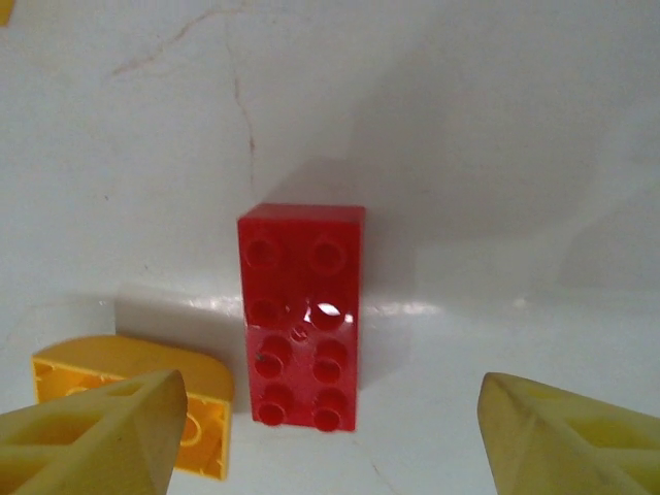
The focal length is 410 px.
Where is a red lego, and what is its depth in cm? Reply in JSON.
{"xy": [302, 315], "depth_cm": 10.6}
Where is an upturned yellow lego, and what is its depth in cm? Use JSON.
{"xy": [135, 407], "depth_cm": 7.3}
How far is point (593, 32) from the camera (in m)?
0.09
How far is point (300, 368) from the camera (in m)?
0.11
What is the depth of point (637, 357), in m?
0.12
